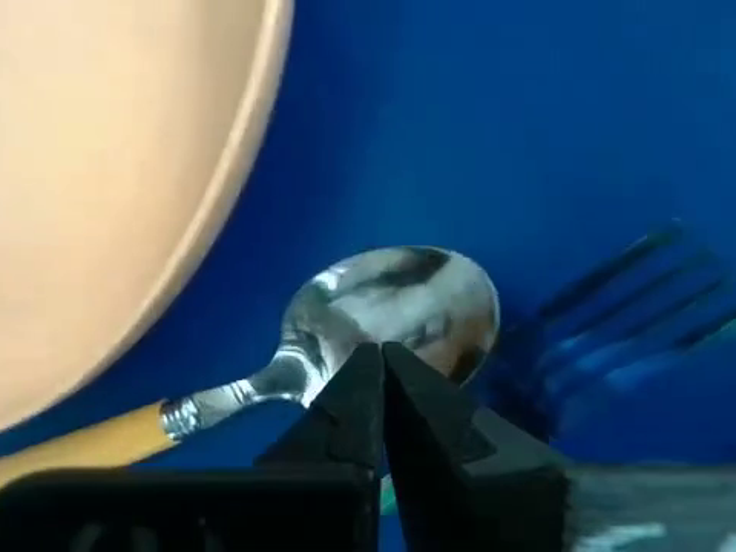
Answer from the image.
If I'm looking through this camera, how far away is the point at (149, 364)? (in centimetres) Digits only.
15.5
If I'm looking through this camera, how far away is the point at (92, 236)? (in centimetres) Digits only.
16.0
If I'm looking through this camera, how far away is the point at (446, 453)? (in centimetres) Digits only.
6.2
